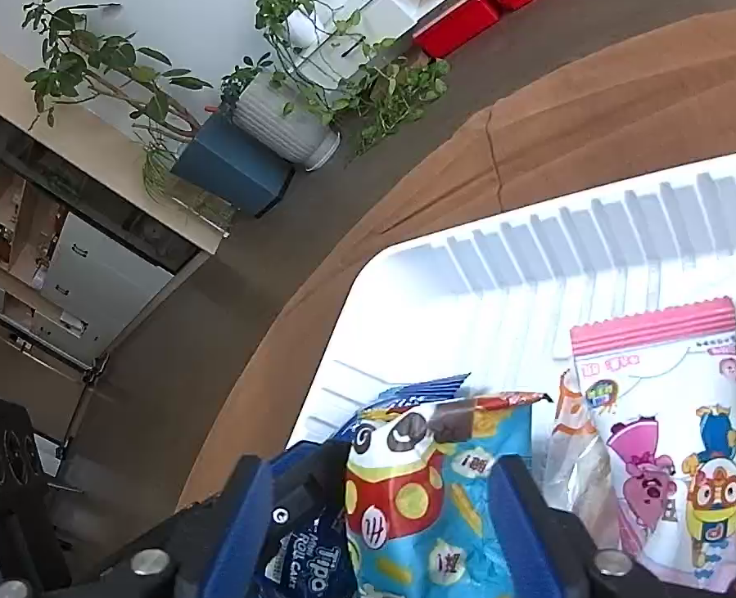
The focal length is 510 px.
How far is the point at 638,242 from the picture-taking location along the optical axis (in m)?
0.162

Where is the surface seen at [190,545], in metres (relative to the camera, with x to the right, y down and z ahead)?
(-0.032, 0.043, 0.077)

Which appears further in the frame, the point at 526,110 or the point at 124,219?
the point at 124,219

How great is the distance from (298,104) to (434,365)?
199.7cm

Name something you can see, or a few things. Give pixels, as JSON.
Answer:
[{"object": "light blue cartoon snack bag", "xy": [433, 532]}]

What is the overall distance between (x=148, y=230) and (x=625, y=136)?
3.066m

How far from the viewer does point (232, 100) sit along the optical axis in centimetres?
196.6

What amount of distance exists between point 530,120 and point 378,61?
1693mm

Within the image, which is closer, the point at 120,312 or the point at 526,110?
the point at 526,110

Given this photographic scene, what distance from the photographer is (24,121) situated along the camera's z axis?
2.207 metres

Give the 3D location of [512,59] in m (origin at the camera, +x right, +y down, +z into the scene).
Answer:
(0.446, -0.762, 1.403)

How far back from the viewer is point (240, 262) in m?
2.361

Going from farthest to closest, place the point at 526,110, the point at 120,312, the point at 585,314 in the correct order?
the point at 120,312, the point at 526,110, the point at 585,314

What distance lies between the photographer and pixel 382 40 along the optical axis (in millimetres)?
1689

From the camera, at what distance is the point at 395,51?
5.776 ft

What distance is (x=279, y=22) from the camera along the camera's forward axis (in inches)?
67.70

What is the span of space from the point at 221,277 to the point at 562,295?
2.461m

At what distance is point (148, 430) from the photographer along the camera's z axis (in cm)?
226.4
